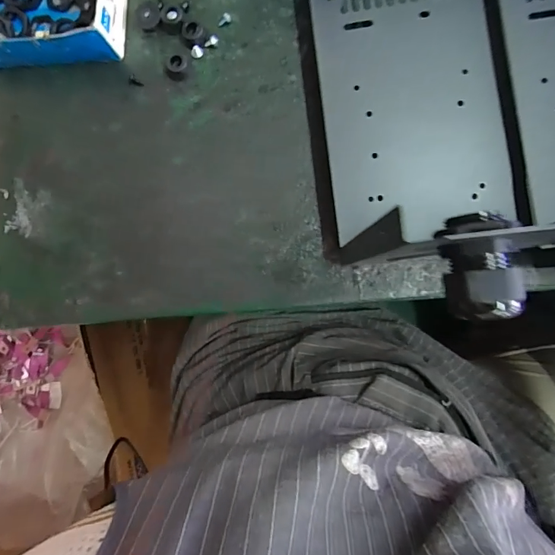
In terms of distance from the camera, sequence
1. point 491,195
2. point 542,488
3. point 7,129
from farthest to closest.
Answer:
point 542,488 → point 7,129 → point 491,195

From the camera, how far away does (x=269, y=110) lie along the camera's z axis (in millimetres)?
357

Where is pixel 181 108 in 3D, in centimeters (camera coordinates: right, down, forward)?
(-9.0, -15.9, 36.3)

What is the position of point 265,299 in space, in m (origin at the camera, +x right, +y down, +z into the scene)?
(-0.011, 0.019, 0.361)

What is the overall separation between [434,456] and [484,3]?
366mm

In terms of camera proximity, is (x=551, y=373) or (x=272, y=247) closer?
(x=272, y=247)

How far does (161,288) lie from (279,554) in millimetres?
232

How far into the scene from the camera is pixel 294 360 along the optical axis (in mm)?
427

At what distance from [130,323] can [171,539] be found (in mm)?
577

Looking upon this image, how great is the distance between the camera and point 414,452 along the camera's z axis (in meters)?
0.292

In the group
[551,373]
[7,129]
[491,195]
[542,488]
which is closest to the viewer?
[491,195]

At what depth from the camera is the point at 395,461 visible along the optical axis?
0.931ft

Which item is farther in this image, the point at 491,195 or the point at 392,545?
the point at 491,195

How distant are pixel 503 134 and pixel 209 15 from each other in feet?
0.930

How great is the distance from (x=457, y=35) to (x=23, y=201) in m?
0.423

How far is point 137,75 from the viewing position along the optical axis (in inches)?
14.38

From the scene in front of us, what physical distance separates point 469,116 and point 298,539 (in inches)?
12.98

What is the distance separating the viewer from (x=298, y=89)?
0.359m

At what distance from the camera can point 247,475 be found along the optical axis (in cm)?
23.6

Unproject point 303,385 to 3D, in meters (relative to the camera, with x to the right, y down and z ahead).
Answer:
(0.024, 0.103, 0.398)

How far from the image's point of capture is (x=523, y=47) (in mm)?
337

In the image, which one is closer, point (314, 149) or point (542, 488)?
point (314, 149)

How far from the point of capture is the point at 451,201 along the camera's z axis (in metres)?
0.340
